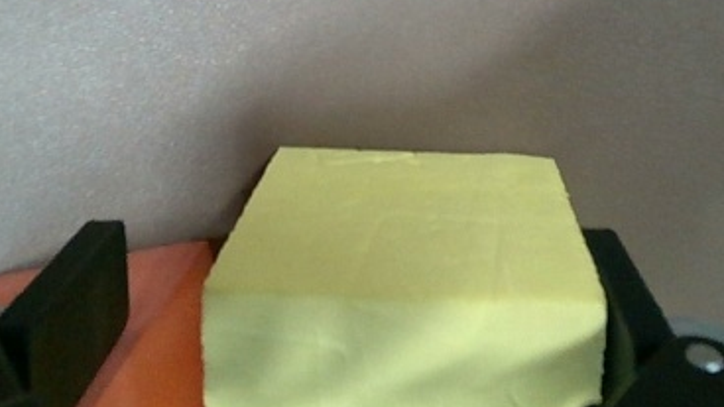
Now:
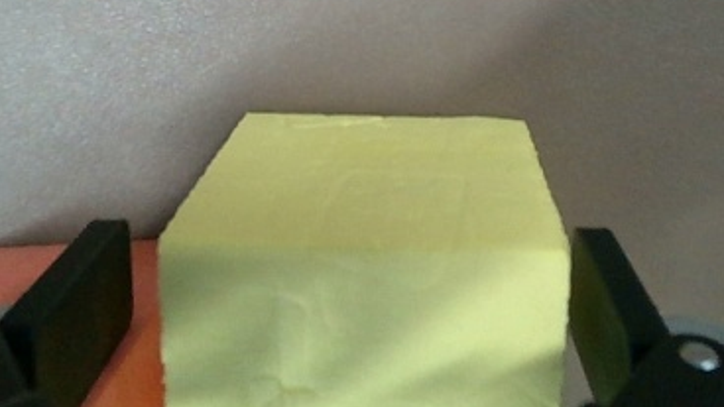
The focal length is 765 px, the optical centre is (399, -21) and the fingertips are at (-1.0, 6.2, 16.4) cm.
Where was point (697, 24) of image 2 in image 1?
[705, 29]
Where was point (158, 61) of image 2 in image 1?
[164, 69]
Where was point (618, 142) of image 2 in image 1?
[627, 145]
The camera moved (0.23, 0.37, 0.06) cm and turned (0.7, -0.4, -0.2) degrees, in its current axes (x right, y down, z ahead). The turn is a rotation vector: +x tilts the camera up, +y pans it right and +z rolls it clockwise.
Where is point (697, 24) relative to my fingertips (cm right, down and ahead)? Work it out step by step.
Same point in image 1: (705, 29)
Lens distortion: small
Corrected for the turn = (705, 29) rotated by (-0.7, 0.4, 0.2) degrees = (711, 40)
Disparity in y = 40 - 24 = 16 px
Pixels from centre = 40 - (-21) = 61 px
Depth = (focal length * move down - pixels from centre * move ahead) / disparity = (765 * 0.37 - 61 * 0.06) / 16 = (283.05 - 3.66) / 16 = 279.39 / 16 = 17.5 cm
Right of the camera = (x - centre x) * depth / focal length = (697 - 399) * 17.5 / 765 = 6.8 cm
Down from the camera = (y - centre y) * depth / focal length = (24 - (-21)) * 17.5 / 765 = 1.0 cm
From the fingertips = (right, down, depth) - fingertips = (6.8, 1.0, 17.5) - (-1.0, 6.2, 16.4) = (7.8, -5.2, 1.1) cm
Between the fingers? no
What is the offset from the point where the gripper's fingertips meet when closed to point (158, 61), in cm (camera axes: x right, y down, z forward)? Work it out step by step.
Same point in image 1: (164, 69)
Lens distortion: small
Corrected for the turn = (164, 69) rotated by (-0.7, 0.4, 0.2) degrees = (169, 77)
Disparity in y = 77 - 61 = 16 px
Pixels from centre = 77 - (-21) = 98 px
Depth = (focal length * move down - pixels from centre * move ahead) / disparity = (765 * 0.37 - 98 * 0.06) / 16 = (283.05 - 5.88) / 16 = 277.17 / 16 = 17.3 cm
Right of the camera = (x - centre x) * depth / focal length = (158 - 399) * 17.3 / 765 = -5.5 cm
Down from the camera = (y - centre y) * depth / focal length = (61 - (-21)) * 17.3 / 765 = 1.9 cm
From the fingertips = (right, down, depth) - fingertips = (-5.5, 1.9, 17.3) - (-1.0, 6.2, 16.4) = (-4.5, -4.3, 0.9) cm
Between the fingers? no
